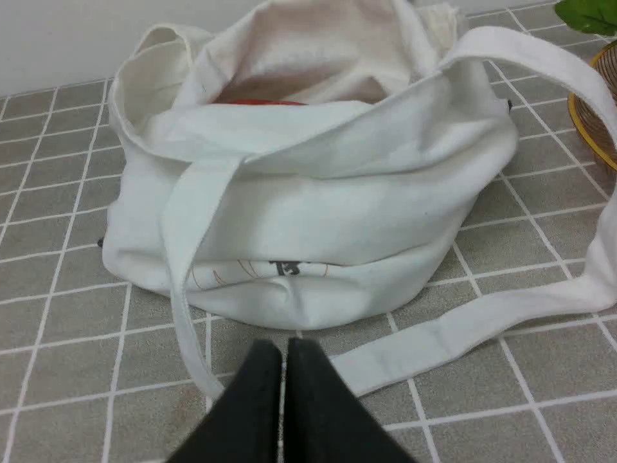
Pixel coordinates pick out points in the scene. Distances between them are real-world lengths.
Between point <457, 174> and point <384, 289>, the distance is 2.7 inches.
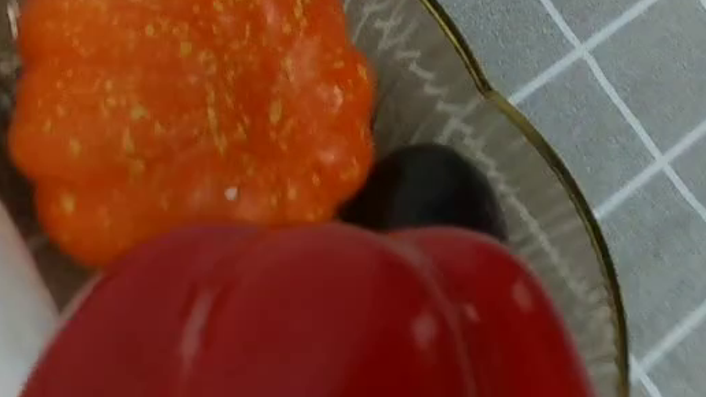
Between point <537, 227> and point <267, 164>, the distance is 3.4 inches.
